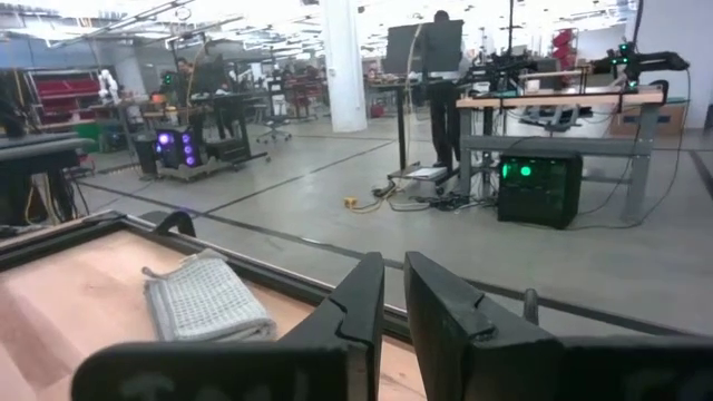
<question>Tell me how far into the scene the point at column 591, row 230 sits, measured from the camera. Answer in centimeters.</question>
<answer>The point at column 591, row 230 sits about 243.7 cm away.</answer>
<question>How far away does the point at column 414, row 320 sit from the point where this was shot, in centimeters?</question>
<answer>9.6 cm.</answer>
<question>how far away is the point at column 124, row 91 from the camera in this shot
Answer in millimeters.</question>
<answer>Maybe 4700 mm.</answer>
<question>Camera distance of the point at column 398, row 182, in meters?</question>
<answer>Estimated at 3.561 m.</answer>
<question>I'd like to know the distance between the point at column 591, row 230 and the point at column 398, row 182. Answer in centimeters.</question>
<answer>Straight line: 168.0 cm.</answer>
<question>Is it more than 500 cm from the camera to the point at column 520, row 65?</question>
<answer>No</answer>
